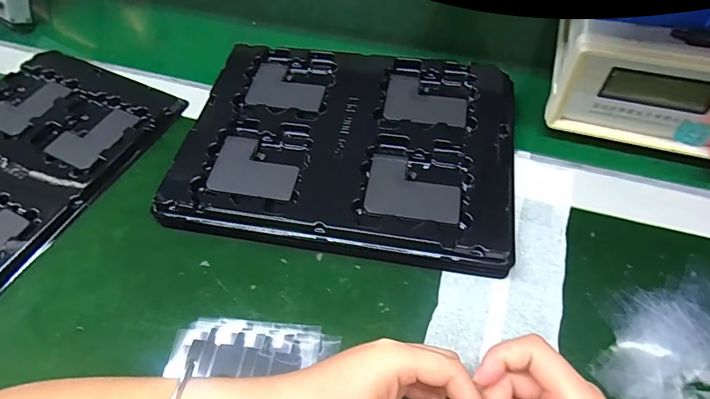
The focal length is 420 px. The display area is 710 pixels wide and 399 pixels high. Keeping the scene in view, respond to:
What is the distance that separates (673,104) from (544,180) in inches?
4.48

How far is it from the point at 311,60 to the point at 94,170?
0.24 m

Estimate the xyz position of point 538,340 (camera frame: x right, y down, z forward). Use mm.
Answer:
(100, 77, 226)

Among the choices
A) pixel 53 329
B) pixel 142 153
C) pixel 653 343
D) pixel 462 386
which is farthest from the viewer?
pixel 142 153

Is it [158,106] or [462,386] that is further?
[158,106]

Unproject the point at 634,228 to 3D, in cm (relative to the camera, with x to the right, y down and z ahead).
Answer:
(23.0, 2.4, 34.2)

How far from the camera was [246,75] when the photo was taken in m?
0.42

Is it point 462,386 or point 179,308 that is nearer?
point 462,386

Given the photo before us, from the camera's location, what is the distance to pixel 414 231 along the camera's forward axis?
1.058 feet

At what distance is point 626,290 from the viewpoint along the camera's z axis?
1.034ft

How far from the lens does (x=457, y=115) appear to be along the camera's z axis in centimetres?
38.6

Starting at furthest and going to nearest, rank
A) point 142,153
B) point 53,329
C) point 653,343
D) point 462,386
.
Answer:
point 142,153 > point 53,329 > point 653,343 > point 462,386

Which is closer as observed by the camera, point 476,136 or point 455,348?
point 455,348

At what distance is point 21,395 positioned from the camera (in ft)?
0.78

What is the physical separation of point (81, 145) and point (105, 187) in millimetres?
61

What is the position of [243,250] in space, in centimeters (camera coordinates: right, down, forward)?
(-9.4, 4.3, 35.1)

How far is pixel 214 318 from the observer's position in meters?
0.32

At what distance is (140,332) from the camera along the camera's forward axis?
1.040 feet

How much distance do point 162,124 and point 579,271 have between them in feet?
1.34

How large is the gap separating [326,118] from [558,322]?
0.829 feet

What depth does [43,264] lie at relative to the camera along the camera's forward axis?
13.86 inches

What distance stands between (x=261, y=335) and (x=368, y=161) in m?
0.16

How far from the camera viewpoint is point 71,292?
33.6 cm
